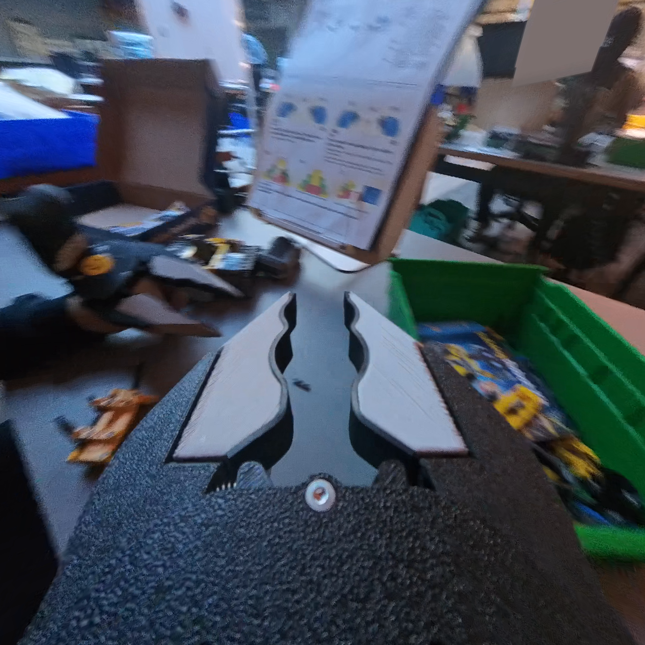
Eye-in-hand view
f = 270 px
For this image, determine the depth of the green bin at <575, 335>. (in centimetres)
31 cm
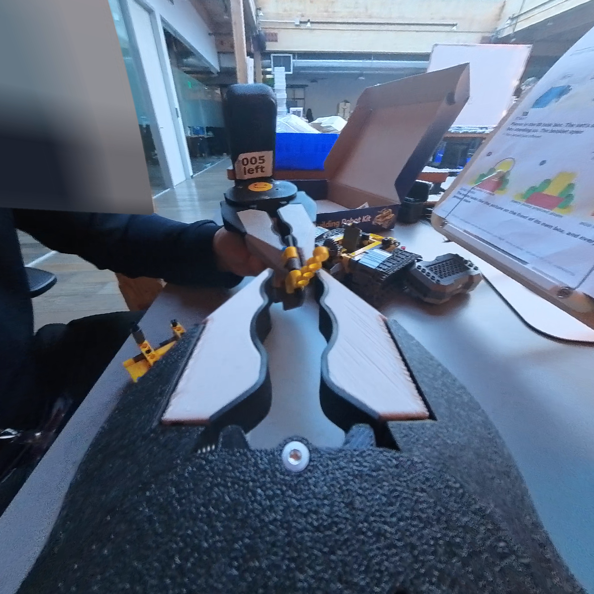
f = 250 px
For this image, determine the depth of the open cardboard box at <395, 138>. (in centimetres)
61 cm
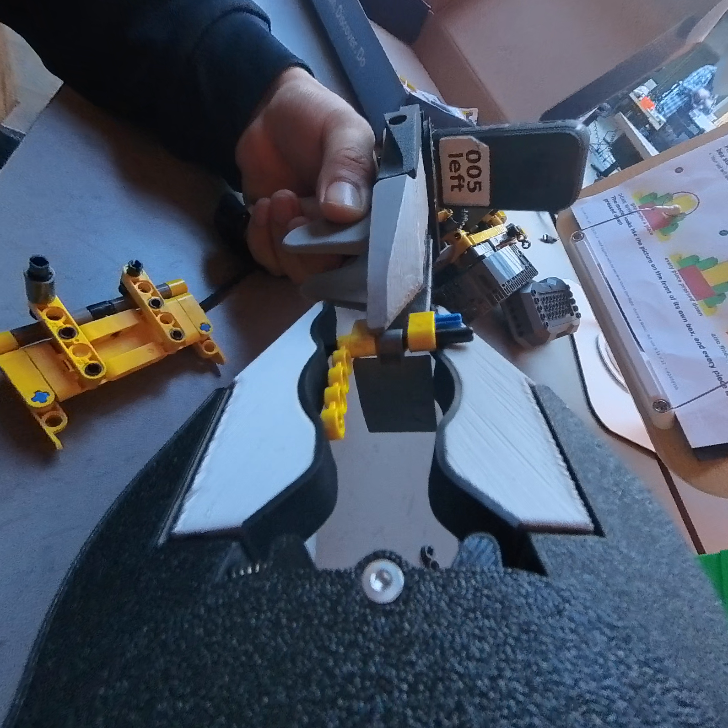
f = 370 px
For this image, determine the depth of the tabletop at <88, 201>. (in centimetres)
20 cm
